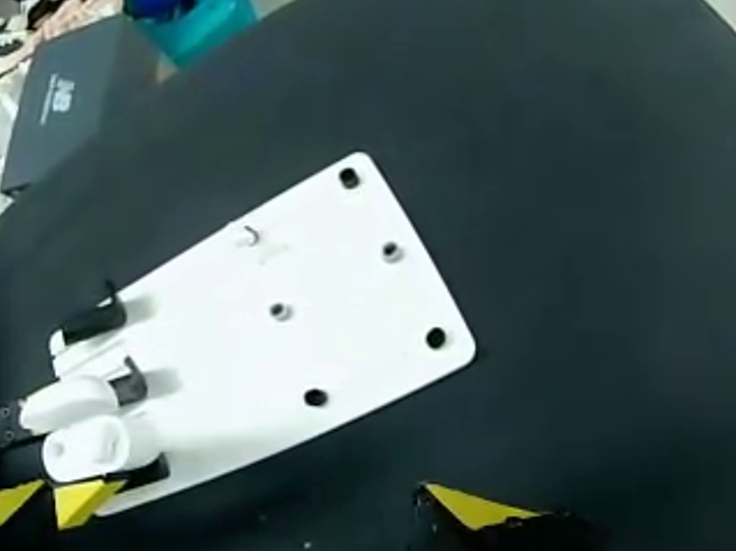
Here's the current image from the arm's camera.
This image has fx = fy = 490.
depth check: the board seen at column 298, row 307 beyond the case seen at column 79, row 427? Yes.
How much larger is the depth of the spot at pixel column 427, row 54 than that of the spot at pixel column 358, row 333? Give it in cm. About 6.0 cm further away.
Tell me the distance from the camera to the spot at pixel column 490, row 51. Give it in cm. 34.8 cm or so.
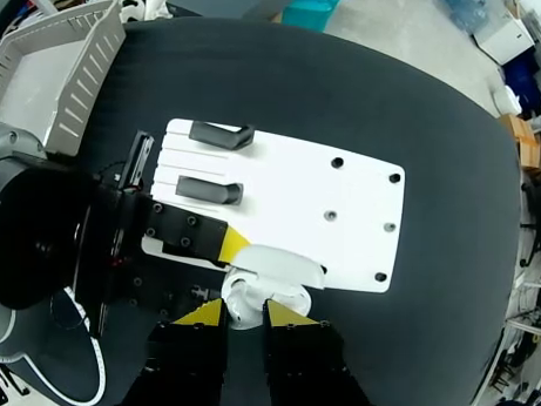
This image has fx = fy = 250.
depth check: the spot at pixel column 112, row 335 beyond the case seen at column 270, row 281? Yes.
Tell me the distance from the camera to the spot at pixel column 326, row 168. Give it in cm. 27.6 cm or so.
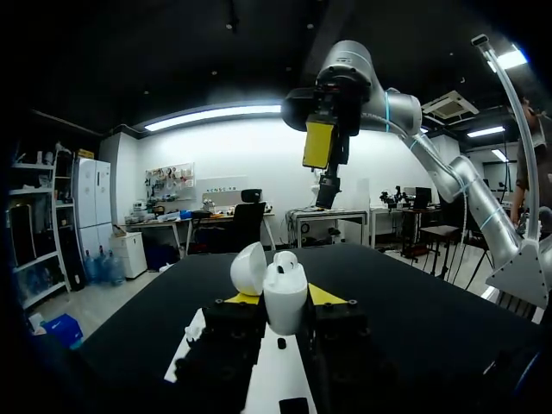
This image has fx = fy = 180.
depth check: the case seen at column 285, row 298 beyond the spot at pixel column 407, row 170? No.
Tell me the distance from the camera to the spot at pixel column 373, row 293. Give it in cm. 30.8 cm or so.
